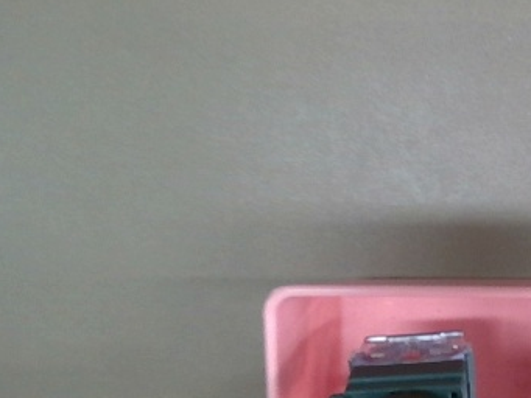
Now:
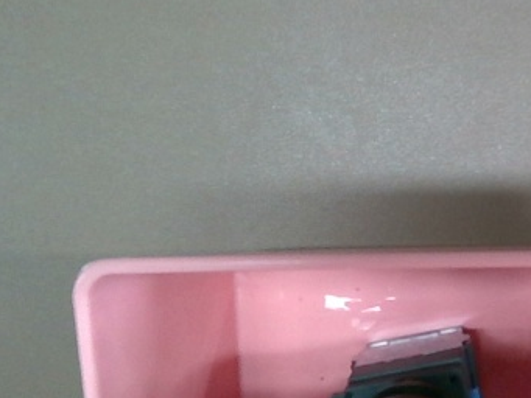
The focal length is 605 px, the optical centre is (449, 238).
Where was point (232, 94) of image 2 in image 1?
[345, 155]
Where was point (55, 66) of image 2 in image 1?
[207, 130]
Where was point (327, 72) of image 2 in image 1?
[420, 140]
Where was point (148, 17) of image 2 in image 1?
[282, 94]
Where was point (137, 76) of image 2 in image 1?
[271, 140]
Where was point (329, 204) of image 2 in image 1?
[418, 242]
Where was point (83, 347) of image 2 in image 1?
[269, 349]
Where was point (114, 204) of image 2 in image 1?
[247, 238]
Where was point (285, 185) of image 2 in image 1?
[384, 227]
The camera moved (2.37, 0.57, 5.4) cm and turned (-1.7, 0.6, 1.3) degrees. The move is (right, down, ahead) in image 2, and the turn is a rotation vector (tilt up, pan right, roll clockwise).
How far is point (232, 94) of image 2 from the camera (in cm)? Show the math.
Same point in image 1: (345, 155)
Lens distortion: small
With the camera's turn undone = (345, 155) rotated by (1.7, -0.6, -1.3) degrees = (336, 139)
Shift in x = 336 − 232 = 104 px
Pixels from centre = 336 − 449 = -113 px
Depth = (focal length × move right − pixels from centre × move ahead) / shift = (605 × 2.37 − (-113) × 5.4) / 104 = (1433.85 − (-610.2)) / 104 = 2044.05 / 104 = 19.7 cm
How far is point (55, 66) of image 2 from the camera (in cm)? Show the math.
Same point in image 1: (207, 130)
Lens distortion: too large to triangulate
Depth by eye ≈ 19.5 cm
